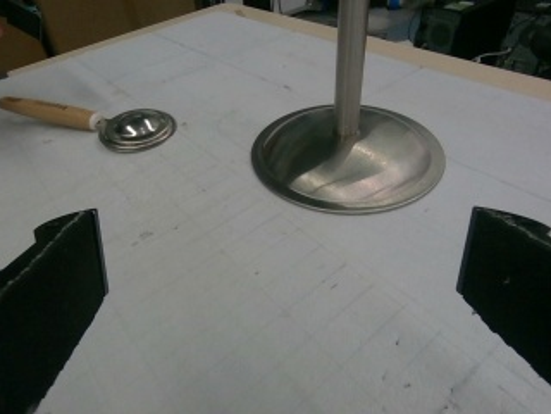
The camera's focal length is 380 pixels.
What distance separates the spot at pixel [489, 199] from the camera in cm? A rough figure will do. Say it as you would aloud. Twenty-six centimetres
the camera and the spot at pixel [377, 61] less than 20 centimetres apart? No
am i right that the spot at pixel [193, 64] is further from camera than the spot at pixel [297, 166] Yes
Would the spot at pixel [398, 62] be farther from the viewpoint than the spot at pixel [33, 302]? Yes
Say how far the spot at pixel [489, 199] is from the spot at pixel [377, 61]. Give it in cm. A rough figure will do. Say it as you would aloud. Twenty-four centimetres
